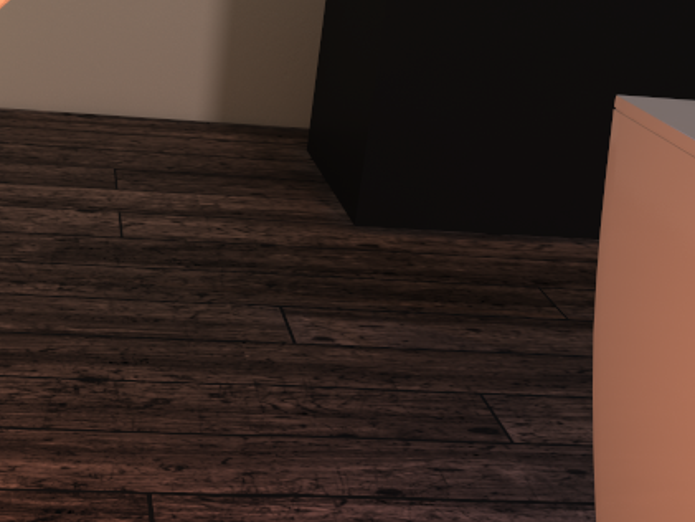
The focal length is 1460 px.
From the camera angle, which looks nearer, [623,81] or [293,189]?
[623,81]

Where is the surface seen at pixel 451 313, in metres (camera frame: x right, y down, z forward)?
(0.21, 0.11, 3.01)

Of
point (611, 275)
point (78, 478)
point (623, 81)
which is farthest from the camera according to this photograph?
point (623, 81)

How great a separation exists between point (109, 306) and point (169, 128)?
1.66m

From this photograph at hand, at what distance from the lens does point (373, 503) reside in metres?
2.14

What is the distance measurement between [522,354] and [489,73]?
2.99ft

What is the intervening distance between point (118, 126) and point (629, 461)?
2.89 metres

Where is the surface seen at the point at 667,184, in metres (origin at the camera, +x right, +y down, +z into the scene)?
(0.35, -0.08, 1.63)

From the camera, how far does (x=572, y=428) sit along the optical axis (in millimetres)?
2490

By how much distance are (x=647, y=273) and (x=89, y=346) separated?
1.24 m

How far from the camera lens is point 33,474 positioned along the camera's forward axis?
2.09 meters

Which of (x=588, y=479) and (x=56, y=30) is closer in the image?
(x=588, y=479)

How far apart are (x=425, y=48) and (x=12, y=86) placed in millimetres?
1537

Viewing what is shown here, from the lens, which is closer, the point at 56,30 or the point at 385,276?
the point at 385,276

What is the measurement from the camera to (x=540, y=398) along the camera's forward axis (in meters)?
2.61

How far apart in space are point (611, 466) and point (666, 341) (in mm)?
234

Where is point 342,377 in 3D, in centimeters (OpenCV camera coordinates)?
(-1, 21, 260)

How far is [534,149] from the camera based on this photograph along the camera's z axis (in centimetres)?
357

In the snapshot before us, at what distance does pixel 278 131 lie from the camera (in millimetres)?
4520

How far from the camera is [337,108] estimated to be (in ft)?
12.7

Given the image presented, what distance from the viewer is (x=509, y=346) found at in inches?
112

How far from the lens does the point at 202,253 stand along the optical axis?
3.21 m

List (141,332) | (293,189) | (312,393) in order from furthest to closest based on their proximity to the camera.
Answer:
(293,189), (141,332), (312,393)
